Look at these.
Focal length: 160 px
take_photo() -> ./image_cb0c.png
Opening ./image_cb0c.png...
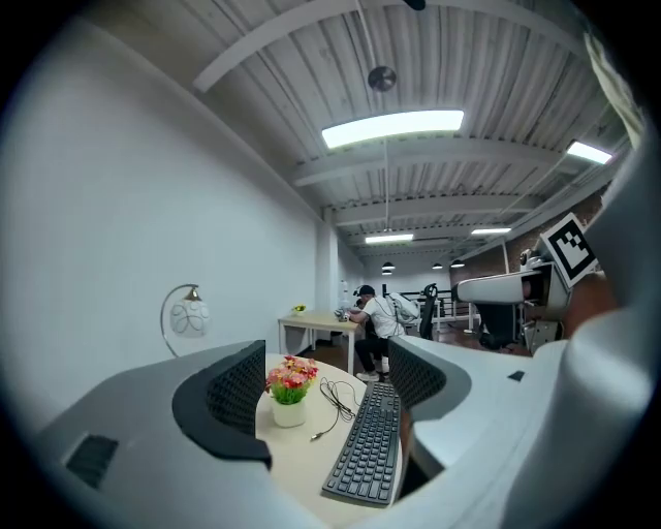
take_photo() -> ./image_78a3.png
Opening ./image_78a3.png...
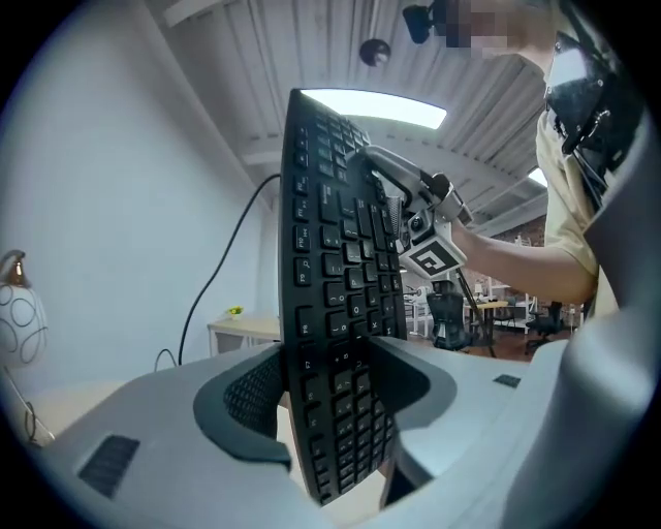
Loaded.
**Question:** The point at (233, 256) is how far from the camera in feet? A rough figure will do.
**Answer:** 6 ft.

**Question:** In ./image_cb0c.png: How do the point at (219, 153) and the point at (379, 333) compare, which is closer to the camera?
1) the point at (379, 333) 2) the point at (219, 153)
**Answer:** 2

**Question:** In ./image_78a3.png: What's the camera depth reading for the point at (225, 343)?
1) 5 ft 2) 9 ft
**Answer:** 1

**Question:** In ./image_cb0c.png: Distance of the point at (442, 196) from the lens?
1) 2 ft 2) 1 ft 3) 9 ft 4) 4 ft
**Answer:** 3

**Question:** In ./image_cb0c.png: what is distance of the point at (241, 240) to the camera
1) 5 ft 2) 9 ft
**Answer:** 1

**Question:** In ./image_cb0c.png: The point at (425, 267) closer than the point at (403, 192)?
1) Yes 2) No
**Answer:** 2

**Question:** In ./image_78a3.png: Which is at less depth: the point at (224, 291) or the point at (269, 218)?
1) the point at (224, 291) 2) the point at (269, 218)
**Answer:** 1

